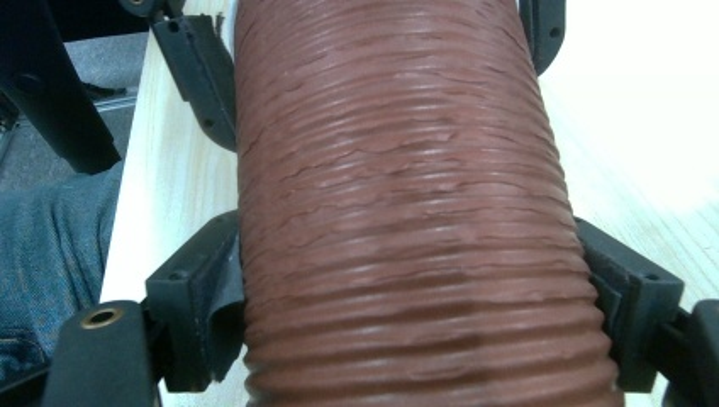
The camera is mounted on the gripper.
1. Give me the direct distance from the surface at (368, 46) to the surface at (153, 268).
Around 7.3 inches, point to point.
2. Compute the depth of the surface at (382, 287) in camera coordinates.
The depth is 2.2 inches.
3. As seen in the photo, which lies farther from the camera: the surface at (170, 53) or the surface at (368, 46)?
The surface at (170, 53) lies farther out.
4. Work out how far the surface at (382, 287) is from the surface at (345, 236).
That's roughly 0.4 inches.
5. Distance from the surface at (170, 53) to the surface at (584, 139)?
roughly 9.0 inches
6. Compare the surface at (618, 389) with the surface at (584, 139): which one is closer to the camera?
The surface at (618, 389), it seems.
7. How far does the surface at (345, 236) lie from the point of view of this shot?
2.3 inches or so.
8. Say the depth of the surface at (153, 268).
Somewhere near 7.8 inches.
